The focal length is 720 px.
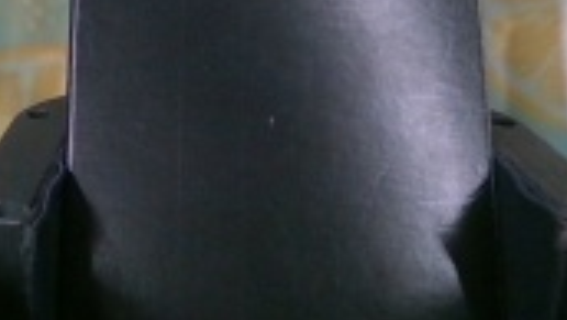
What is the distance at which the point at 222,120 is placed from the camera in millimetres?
83

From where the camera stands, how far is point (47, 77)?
0.162 meters

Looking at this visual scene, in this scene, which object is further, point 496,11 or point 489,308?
point 496,11

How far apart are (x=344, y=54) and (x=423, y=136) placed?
13 millimetres

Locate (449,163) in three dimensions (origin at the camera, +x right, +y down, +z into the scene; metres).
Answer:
(0.019, 0.000, 0.086)

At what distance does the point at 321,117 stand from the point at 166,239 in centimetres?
2.3

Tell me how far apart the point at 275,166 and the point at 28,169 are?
0.091ft

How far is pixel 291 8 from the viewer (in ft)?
0.282

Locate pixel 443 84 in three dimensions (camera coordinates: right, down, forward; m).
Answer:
(0.019, -0.009, 0.087)

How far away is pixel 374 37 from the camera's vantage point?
87 millimetres

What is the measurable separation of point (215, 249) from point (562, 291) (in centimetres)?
3.5

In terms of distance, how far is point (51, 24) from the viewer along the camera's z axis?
16.2 centimetres

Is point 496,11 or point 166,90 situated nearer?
point 166,90

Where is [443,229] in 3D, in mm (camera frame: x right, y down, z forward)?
(18, 8, 85)

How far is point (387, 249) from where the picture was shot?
0.274ft

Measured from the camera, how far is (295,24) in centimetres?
8.6

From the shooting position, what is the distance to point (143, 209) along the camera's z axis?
0.265 ft

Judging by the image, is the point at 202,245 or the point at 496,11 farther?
the point at 496,11

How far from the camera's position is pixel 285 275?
0.268 ft
